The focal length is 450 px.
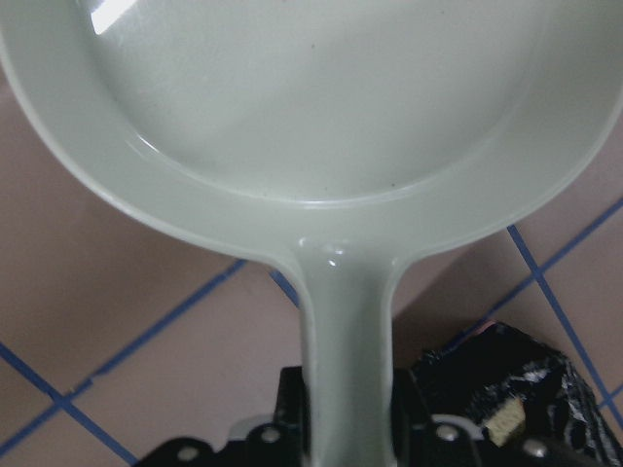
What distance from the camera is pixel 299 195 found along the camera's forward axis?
204mm

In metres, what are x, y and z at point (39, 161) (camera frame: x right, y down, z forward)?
(-0.237, -0.062, 0.390)

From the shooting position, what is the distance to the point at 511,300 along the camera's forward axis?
536mm

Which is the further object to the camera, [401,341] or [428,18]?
[401,341]

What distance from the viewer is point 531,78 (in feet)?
0.648

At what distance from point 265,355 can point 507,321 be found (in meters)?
0.291

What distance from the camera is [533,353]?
44.6 cm

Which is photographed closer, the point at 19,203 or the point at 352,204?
the point at 352,204

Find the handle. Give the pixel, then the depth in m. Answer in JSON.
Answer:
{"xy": [347, 330], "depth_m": 0.147}

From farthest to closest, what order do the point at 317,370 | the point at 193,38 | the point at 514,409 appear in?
the point at 514,409 > the point at 193,38 > the point at 317,370

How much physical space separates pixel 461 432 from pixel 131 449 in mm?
455

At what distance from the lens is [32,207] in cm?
39.7

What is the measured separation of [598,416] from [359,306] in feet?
1.468

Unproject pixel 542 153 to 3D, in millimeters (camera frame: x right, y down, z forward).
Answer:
(88, -31, 173)

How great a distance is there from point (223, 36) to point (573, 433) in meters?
0.485

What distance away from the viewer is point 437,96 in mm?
203

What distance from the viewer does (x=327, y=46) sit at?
7.84 inches

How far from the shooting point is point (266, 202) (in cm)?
19.9
